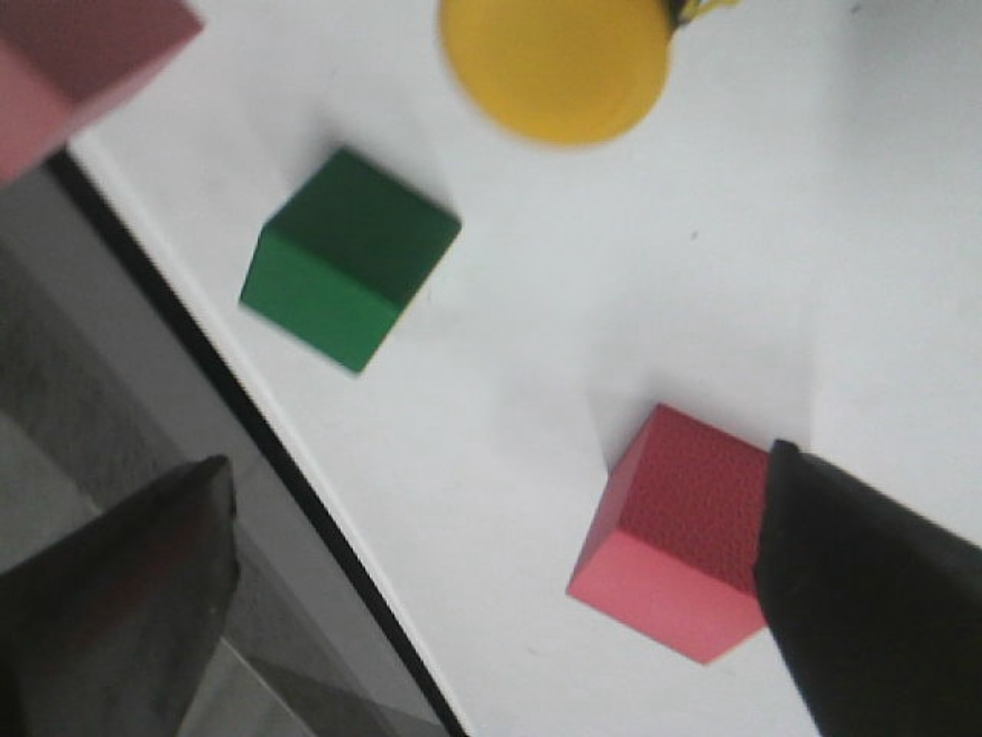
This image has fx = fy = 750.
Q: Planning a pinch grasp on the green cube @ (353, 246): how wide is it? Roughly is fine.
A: around 5 cm
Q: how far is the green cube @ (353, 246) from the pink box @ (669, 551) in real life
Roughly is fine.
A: around 14 cm
